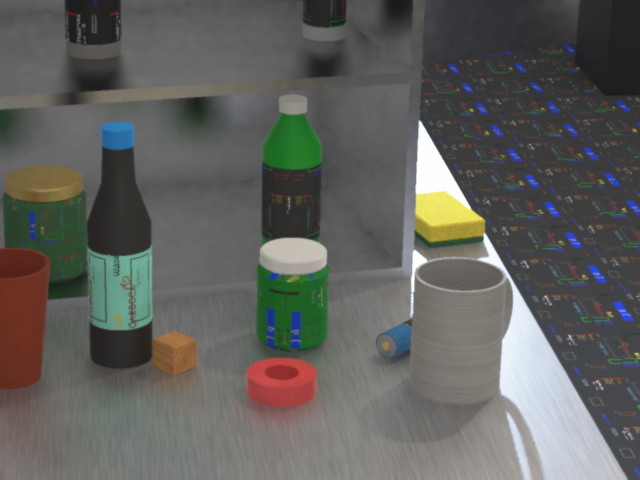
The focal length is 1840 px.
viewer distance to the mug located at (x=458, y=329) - 1.66 metres.
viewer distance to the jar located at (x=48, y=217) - 1.87 metres.
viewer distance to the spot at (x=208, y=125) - 2.18 metres.
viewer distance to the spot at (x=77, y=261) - 1.91 metres.
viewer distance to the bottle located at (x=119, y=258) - 1.70 metres.
